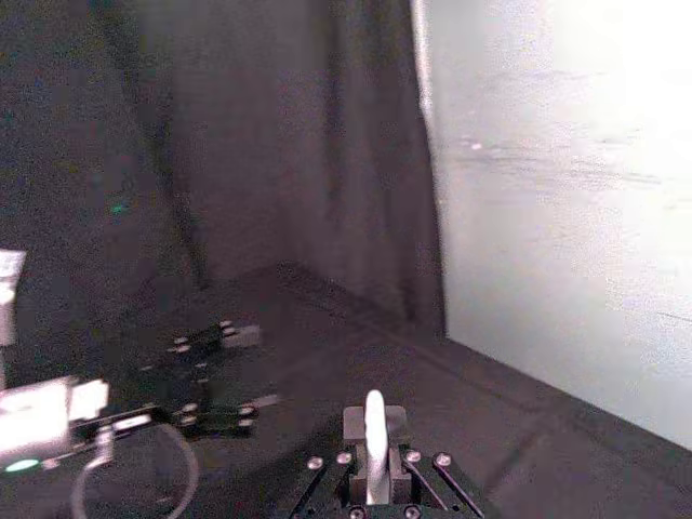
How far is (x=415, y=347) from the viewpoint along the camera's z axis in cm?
53.8

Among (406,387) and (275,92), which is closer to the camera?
(406,387)

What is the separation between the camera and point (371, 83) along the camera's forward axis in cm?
77.9

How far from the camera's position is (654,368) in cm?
65.5

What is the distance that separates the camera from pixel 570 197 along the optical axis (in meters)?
0.665

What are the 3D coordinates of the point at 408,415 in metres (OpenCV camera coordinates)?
(0.065, 0.161, 0.440)

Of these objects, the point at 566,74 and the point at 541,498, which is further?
the point at 566,74

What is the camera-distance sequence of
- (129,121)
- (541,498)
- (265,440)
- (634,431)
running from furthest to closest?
1. (129,121)
2. (265,440)
3. (634,431)
4. (541,498)

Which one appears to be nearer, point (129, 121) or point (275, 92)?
point (129, 121)

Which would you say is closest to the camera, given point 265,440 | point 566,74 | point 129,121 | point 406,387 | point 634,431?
point 634,431

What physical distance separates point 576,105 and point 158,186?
667mm

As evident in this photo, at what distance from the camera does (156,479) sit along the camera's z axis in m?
0.402

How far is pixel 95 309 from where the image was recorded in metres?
0.718

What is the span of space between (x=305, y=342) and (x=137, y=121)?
0.438 metres

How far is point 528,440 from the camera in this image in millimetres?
386

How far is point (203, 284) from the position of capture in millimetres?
815

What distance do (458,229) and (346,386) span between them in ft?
1.592

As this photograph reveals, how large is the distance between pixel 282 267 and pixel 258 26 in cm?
43.0

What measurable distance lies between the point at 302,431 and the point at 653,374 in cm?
57.0

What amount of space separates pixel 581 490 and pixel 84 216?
2.406 feet

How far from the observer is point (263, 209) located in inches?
32.43

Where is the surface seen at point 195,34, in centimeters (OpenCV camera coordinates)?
(-23.9, -35.9, 67.1)

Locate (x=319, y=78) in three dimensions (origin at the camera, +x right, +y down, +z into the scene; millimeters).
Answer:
(-47, -327, 763)
